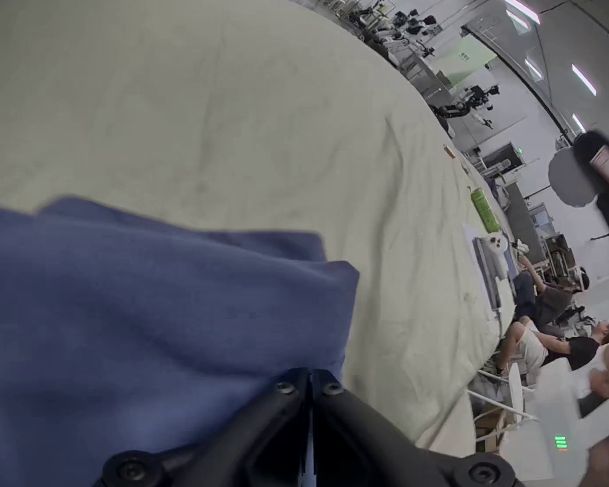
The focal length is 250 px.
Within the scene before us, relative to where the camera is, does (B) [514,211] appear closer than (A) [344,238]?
No

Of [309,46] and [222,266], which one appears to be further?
[309,46]

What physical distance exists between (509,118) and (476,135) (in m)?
0.808

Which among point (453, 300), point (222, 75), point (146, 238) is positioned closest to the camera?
point (146, 238)

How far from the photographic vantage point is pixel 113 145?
0.121 m

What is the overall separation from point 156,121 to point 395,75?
0.967m

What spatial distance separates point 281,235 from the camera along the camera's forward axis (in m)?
0.176

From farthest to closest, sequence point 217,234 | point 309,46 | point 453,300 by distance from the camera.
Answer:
point 309,46
point 453,300
point 217,234

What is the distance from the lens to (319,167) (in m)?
0.230

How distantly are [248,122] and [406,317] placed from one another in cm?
23.7

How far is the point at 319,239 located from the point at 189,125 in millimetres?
134

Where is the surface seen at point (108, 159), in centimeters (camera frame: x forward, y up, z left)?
(11.7, 5.4, 12.0)

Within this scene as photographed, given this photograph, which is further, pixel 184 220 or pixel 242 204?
pixel 242 204

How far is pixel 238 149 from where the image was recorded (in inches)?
7.10

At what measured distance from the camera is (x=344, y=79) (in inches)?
14.95

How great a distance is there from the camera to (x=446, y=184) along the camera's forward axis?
0.495 m

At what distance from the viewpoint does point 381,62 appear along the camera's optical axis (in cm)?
73.7

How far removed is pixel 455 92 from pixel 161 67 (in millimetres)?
5685

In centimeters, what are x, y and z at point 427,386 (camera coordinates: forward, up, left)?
(21.7, -15.3, -13.3)

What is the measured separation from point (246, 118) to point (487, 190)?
9.291ft

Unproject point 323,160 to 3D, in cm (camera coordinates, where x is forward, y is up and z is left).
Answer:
(24.0, 8.4, -1.9)

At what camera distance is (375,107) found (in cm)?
40.6

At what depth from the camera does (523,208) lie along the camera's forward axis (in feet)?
8.126
